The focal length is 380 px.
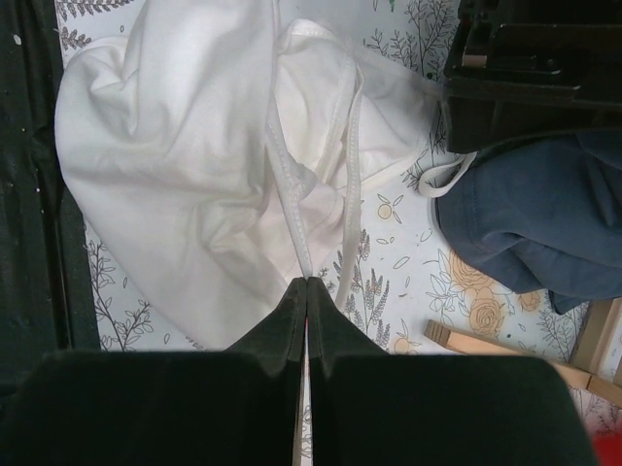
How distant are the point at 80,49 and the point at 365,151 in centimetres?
15.6

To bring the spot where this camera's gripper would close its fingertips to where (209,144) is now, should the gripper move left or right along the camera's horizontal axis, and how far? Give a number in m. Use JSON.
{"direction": "left", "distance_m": 0.040}

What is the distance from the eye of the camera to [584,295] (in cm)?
25.5

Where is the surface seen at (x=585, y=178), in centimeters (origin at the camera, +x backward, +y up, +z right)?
(-22.5, 3.5, 16.3)

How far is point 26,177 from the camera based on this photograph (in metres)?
0.186

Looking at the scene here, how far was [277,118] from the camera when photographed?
6.12 inches

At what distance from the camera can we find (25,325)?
0.624 feet

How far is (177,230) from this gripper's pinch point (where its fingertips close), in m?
0.077

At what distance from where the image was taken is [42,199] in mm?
189

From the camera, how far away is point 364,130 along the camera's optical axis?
215 mm

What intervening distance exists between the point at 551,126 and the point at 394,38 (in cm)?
10.9

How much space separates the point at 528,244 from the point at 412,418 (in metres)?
0.239

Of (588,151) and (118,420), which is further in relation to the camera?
(588,151)

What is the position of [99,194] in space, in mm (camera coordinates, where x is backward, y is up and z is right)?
(-175, 20, -98)

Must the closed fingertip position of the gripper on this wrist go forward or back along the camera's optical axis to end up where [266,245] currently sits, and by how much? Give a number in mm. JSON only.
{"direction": "forward", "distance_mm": 39}

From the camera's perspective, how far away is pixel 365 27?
22.5 centimetres

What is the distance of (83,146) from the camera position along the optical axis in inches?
6.59

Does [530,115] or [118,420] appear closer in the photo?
[118,420]

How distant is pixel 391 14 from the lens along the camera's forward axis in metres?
0.229

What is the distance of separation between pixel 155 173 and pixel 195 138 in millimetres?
26

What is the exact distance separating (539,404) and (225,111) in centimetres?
14.6

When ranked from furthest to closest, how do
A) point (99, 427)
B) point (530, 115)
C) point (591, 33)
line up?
point (530, 115) > point (591, 33) > point (99, 427)

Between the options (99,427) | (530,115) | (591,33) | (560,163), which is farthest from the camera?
(560,163)

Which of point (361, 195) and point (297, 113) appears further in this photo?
point (361, 195)

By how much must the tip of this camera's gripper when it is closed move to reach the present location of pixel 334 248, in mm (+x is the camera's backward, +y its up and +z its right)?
(-79, 13, 15)

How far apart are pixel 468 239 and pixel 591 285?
97 millimetres

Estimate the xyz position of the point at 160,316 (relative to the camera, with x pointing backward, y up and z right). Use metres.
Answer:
(-0.206, -0.043, -0.081)
